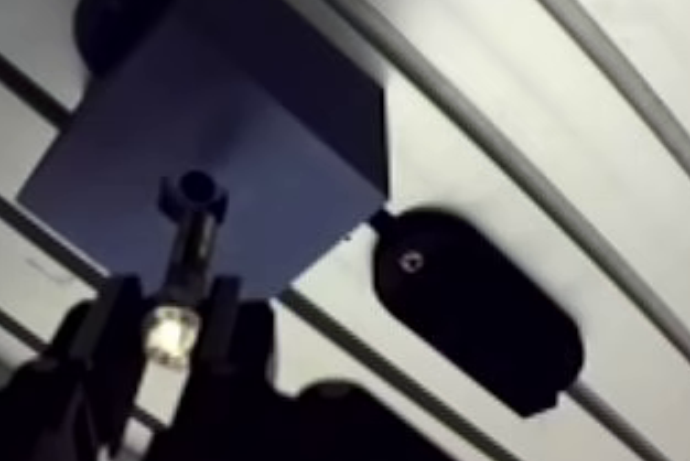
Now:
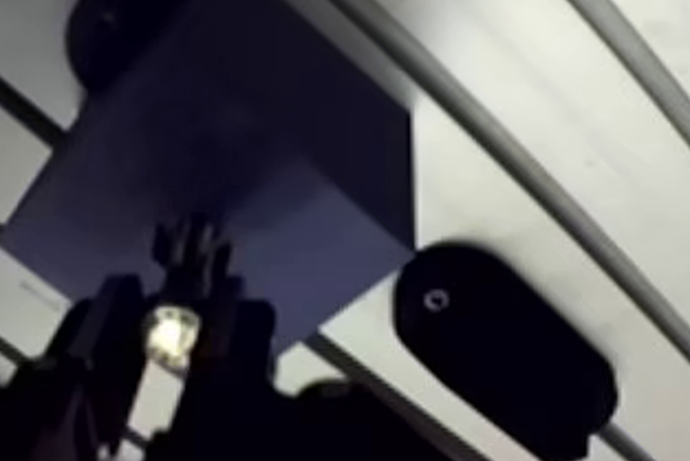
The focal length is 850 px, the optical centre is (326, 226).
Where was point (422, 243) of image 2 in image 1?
[397, 209]
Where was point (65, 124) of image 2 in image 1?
[70, 106]
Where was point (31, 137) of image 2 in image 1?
[39, 119]
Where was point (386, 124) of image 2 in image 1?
[362, 99]
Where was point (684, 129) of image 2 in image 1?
[633, 99]
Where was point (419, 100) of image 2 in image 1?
[391, 76]
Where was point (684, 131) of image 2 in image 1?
[633, 101]
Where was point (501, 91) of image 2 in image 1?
[464, 66]
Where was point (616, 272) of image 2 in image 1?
[577, 235]
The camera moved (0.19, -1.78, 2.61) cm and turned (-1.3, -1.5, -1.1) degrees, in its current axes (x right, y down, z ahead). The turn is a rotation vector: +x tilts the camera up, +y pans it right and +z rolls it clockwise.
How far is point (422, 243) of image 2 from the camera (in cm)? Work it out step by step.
Match in image 1: (397, 209)
Lens distortion: small
With the camera's turn undone = (397, 209) rotated by (1.3, 1.5, 1.1) degrees = (420, 191)
Disparity in y = 191 - 243 = -52 px
Pixels from centre = 191 - 226 = -35 px
Depth = (focal length * move down - pixels from centre * move ahead) / disparity = (850 * (-1.78) - (-35) * 2.61) / (-52) = (-1513 - (-91.35)) / (-52) = -1421.65 / (-52) = 27.3 cm
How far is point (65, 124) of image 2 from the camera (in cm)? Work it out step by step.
Match in image 1: (70, 106)
Lens distortion: too large to triangulate
Depth ~ 26.2 cm
